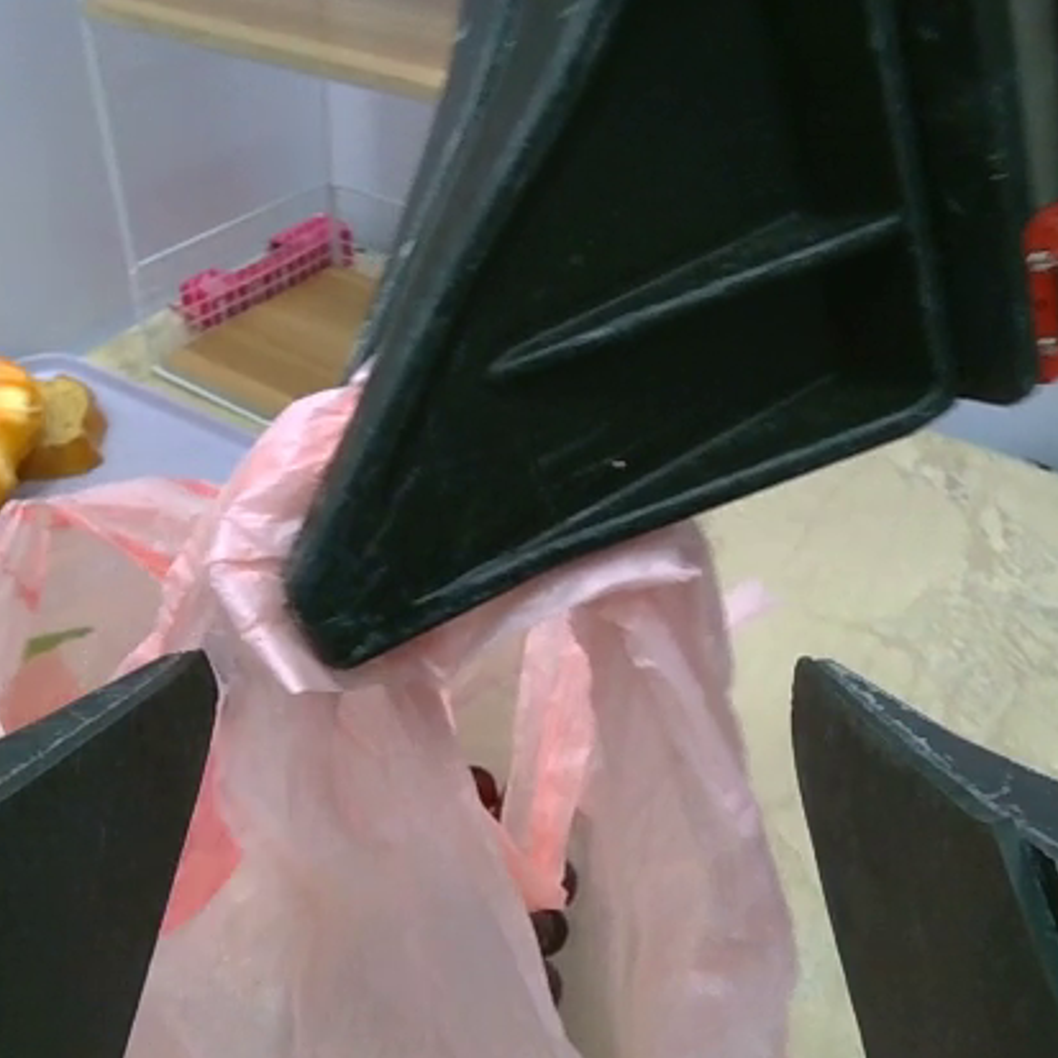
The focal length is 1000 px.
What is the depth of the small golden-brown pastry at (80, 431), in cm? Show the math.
Actual span ≈ 3.7 cm
Edges: (43, 427), (103, 435)
Apparent span = √((103 - 43)² + (435 - 427)²) = 61 px
Distance = focal length · actual span / apparent span = 1000 · 3.7 / 61 = 60.7 cm
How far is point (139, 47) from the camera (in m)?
0.664
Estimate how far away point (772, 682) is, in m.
0.529
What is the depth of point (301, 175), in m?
0.837
